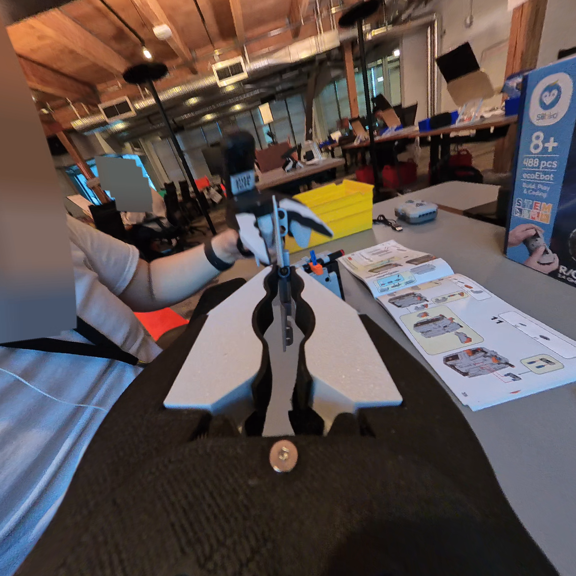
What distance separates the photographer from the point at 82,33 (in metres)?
3.57

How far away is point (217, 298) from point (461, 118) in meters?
2.85

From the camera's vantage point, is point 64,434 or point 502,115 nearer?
point 64,434

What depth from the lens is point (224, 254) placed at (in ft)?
1.39

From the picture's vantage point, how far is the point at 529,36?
2.29 metres

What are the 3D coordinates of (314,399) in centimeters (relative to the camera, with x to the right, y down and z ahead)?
(0.8, 3.3, 7.2)

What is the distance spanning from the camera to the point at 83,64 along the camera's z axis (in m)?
4.38

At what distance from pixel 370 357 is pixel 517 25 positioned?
13.230 feet

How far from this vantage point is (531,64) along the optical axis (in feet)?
7.86

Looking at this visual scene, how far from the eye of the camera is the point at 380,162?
377.5 centimetres

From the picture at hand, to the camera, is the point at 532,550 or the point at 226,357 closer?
the point at 532,550

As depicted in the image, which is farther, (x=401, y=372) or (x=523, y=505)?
(x=523, y=505)

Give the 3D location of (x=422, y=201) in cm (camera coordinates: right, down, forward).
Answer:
(31.9, -20.4, 57.2)

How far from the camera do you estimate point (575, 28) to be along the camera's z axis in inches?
154.24

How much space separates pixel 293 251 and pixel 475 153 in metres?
5.29

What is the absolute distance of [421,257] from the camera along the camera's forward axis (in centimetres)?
40.2

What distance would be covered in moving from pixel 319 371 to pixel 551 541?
189 millimetres
